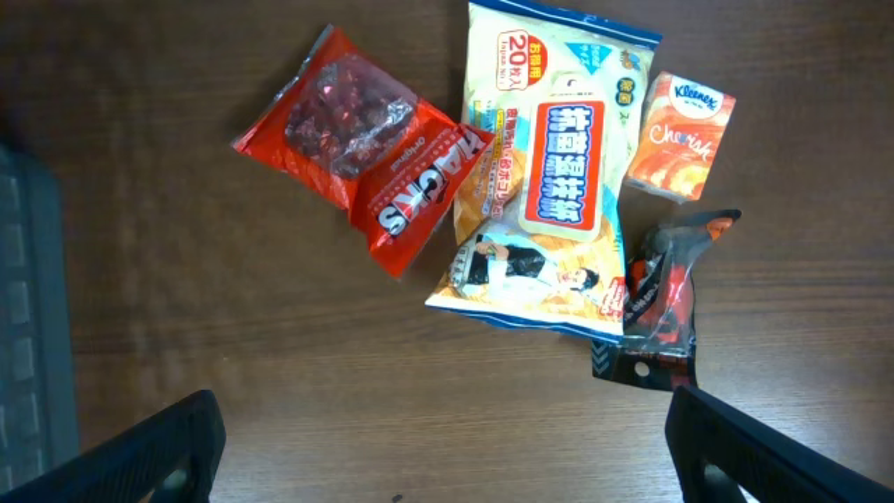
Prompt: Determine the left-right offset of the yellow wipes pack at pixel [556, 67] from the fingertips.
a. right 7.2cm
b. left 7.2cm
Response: a.

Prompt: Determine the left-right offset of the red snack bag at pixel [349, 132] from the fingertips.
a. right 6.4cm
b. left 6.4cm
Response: b.

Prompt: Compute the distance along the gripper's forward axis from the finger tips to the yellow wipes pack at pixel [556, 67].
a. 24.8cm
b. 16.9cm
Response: a.

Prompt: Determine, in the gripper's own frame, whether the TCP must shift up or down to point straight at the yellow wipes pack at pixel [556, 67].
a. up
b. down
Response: a.

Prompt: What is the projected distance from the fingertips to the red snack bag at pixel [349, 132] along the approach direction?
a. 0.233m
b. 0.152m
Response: a.

